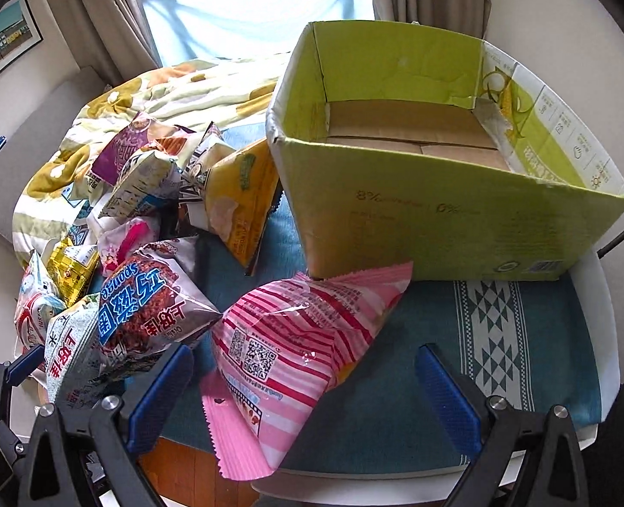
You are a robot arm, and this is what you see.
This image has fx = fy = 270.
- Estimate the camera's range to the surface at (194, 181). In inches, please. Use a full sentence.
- The distance between the lens and the surface at (194, 181) is 7.0 inches.
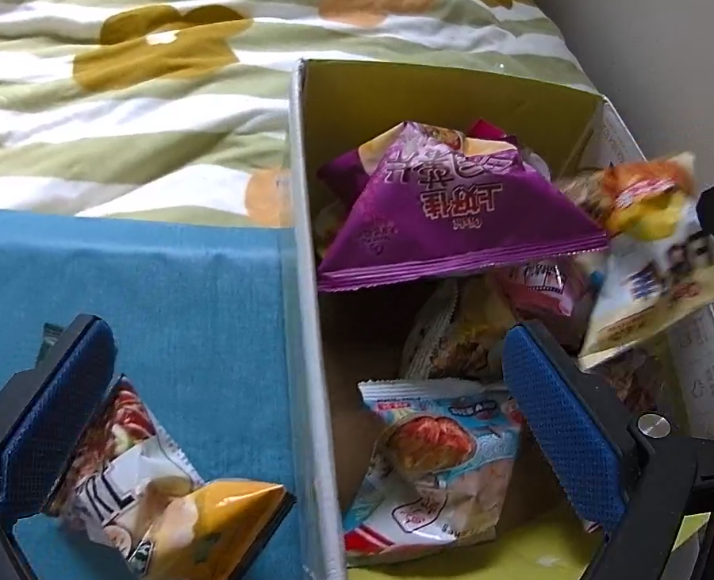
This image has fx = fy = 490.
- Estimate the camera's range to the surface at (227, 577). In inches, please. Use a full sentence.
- The distance between the lens and the surface at (227, 577) is 8.4 inches.
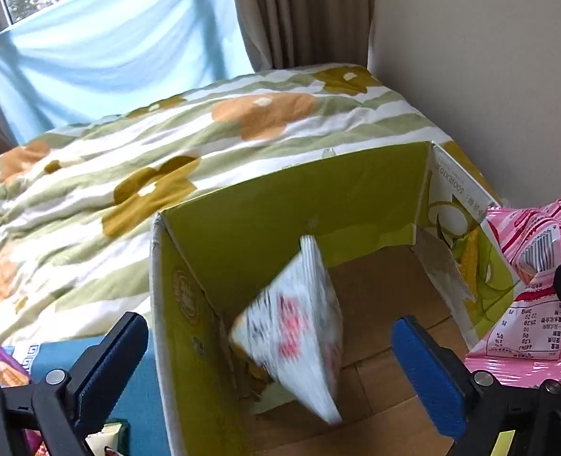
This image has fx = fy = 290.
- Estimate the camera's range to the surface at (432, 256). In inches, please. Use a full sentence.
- The distance between the lens and the surface at (432, 256) is 10.5 inches.
